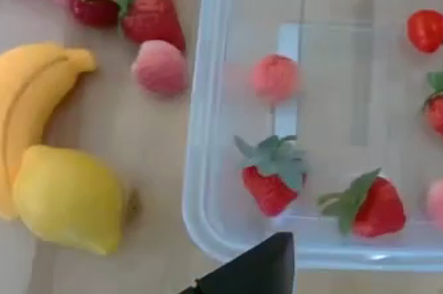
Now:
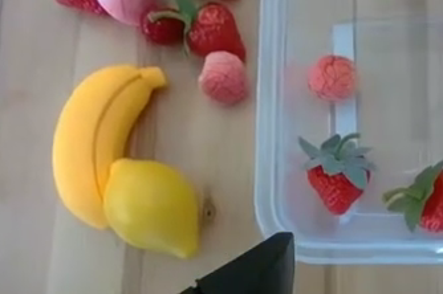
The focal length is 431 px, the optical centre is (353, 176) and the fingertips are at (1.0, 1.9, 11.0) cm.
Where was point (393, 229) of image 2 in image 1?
[326, 234]
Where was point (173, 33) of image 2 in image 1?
[106, 16]
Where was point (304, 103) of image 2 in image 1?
[243, 101]
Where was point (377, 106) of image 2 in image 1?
[318, 110]
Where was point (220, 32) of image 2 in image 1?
[159, 20]
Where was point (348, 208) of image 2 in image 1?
[281, 211]
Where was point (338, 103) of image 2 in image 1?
[279, 104]
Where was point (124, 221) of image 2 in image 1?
[36, 213]
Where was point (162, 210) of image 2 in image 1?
[82, 203]
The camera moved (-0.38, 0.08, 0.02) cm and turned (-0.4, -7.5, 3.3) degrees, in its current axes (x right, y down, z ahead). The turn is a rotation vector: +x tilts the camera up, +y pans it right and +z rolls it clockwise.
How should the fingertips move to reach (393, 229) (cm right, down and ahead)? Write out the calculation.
Match in image 1: (326, 234)
Lens distortion: small
With the camera's turn undone = (326, 234) rotated by (0.4, 7.5, -3.3) degrees = (386, 231)
Shift in x = 386 - 393 = -7 px, too small to triangulate
Estimated depth ~ 24.3 cm
Right of the camera = (x - centre x) * depth / focal length = (393 - 353) * 24.3 / 431 = 2.3 cm
Down from the camera = (y - centre y) * depth / focal length = (229 - 176) * 24.3 / 431 = 3.0 cm
From the fingertips = (right, down, depth) - fingertips = (2.3, 3.0, 24.3) - (1.0, 1.9, 11.0) = (1.3, 1.1, 13.3) cm
Between the fingers? no
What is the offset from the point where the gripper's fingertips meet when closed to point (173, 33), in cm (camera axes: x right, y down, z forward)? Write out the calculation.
Match in image 1: (106, 16)
Lens distortion: small
With the camera's turn undone = (106, 16) rotated by (0.4, 7.5, -3.3) degrees = (167, 35)
Shift in x = 167 - 173 = -6 px, too small to triangulate
Estimated depth ~ 25.2 cm
Right of the camera ~ -10.7 cm
Down from the camera ~ -8.4 cm
From the fingertips = (right, down, depth) - fingertips = (-10.7, -8.4, 25.2) - (1.0, 1.9, 11.0) = (-11.7, -10.3, 14.2) cm
Between the fingers? no
